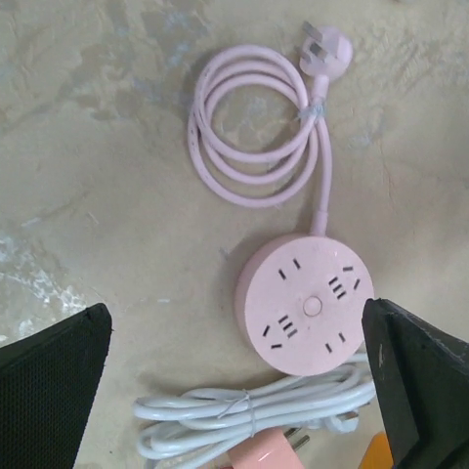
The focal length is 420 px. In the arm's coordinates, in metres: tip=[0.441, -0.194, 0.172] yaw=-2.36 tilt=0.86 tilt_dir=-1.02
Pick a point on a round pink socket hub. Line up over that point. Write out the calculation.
Round pink socket hub: at (303, 287)
Where the gripper would land: (192, 269)
Offset right in the image ≈ 0.074 m
Offset up in the image ≈ -0.012 m
Image right, in the arm's axes = (cos(yaw), sin(yaw)) = (cos(-2.36), sin(-2.36)) = (-0.710, -0.704)
Image up, in the arm's axes = (-sin(yaw), cos(yaw)) = (0.704, -0.710)
Move = offset right × image right + offset up × image up = 0.074 × (-0.710, -0.704) + (-0.012) × (0.704, -0.710) = (-0.061, -0.044) m
New position = tip + move = (0.441, -0.194) + (-0.061, -0.044) = (0.380, -0.238) m
Distance to move = √((-0.061)² + (-0.044)²) = 0.075 m
Lined up before moving (within 0.02 m)? 0.075 ≥ 0.02, so no
